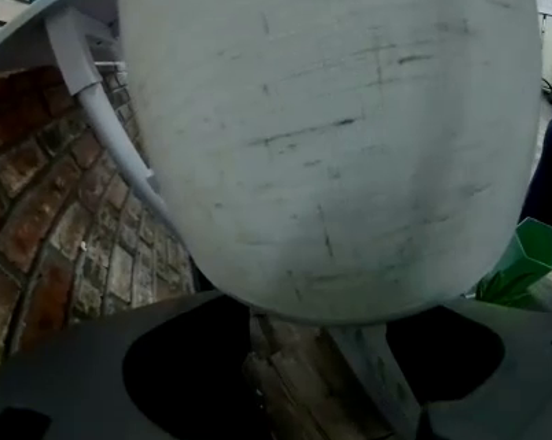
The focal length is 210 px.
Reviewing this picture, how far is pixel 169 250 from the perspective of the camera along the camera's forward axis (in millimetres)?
604

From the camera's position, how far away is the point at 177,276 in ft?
1.885

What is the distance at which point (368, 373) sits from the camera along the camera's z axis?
0.181 metres

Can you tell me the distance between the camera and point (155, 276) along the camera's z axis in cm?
46.4

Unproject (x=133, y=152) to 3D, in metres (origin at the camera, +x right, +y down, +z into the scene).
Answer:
(-0.193, -0.081, 0.252)

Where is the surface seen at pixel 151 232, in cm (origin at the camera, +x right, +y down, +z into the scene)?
(-33.2, 4.0, 54.3)

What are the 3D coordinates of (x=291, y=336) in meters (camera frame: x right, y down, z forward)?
(0.034, 0.330, 0.566)

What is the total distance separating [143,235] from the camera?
49.3cm

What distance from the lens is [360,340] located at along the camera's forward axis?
0.718 ft

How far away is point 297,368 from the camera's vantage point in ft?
1.663

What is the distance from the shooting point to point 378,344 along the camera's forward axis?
20.8cm

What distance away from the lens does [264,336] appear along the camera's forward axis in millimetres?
594
